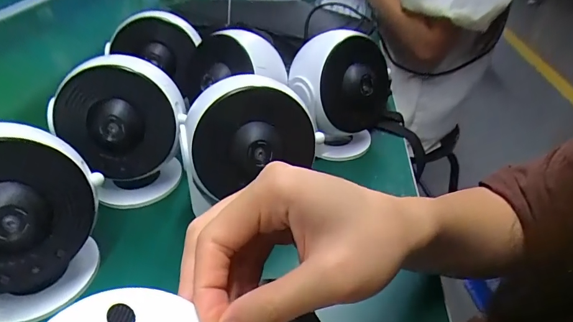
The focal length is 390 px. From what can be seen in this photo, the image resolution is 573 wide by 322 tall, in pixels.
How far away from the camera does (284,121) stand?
0.992 feet

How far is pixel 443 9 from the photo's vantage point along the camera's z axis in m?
0.692

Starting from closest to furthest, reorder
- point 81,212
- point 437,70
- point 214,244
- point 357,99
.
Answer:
point 214,244
point 81,212
point 357,99
point 437,70

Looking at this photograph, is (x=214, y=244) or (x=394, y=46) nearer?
(x=214, y=244)

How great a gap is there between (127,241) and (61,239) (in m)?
0.142

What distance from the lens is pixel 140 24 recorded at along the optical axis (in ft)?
1.369

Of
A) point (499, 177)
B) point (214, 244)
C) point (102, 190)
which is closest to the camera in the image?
point (214, 244)

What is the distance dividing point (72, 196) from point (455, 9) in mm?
694

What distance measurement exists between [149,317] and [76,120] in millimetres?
242

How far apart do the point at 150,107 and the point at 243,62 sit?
0.094m

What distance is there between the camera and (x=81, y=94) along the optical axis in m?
0.320

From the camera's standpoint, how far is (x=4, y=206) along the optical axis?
226 mm

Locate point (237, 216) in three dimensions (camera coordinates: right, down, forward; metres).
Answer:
(-0.019, 0.022, 0.155)

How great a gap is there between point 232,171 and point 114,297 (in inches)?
6.72

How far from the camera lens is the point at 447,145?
0.996m

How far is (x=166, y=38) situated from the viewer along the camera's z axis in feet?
1.401

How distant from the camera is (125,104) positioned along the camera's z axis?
318 millimetres

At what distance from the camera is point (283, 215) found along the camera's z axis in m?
0.154

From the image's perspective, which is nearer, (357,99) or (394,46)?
(357,99)

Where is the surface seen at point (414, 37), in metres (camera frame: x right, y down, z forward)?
(0.255, -0.246, 0.778)

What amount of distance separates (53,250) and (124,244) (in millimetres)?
145

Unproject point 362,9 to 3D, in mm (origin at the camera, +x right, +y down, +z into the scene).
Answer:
(180, -357, 920)
